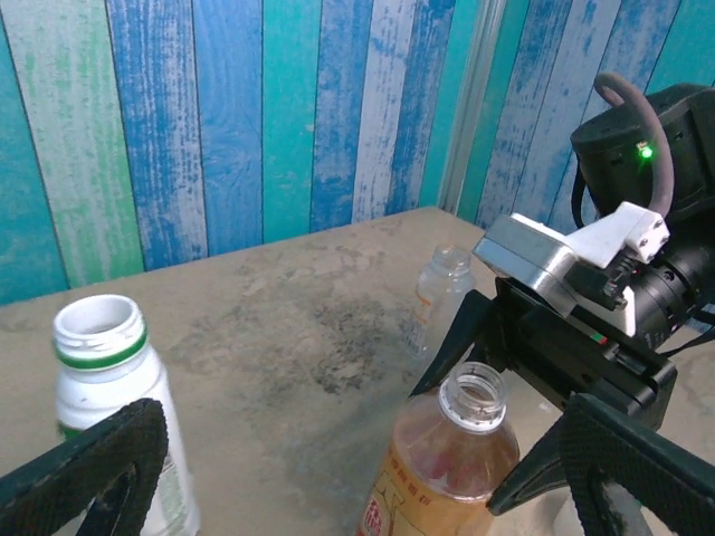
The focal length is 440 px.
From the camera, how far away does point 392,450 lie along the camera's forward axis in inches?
8.90

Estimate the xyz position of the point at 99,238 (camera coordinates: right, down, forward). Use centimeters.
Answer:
(-34.0, -4.0, 56.6)

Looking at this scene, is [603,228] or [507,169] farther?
[507,169]

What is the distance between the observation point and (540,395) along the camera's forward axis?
18.92 inches

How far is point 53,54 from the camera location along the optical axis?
460 mm

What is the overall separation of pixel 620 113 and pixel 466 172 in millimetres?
741

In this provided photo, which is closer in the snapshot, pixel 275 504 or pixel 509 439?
pixel 509 439

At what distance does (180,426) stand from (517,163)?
2.478 ft

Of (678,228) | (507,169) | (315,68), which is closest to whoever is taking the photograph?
(678,228)

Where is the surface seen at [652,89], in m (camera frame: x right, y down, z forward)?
(0.449, -0.273, 0.659)

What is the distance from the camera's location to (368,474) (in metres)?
0.373

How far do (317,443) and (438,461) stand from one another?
0.214m

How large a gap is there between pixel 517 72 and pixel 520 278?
77.7cm

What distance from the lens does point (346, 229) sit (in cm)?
80.9

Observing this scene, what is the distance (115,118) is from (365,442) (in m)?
0.471

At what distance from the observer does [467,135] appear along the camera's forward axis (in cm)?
91.4

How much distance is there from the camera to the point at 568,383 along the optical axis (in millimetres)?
241

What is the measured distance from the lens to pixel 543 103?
0.797 m

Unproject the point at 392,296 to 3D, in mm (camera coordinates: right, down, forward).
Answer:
(47, 40, 624)

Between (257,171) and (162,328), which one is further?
(257,171)

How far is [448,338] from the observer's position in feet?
0.831

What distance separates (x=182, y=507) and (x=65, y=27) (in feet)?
1.606

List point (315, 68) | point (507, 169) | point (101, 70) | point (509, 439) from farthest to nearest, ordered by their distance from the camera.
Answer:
point (507, 169) → point (315, 68) → point (101, 70) → point (509, 439)
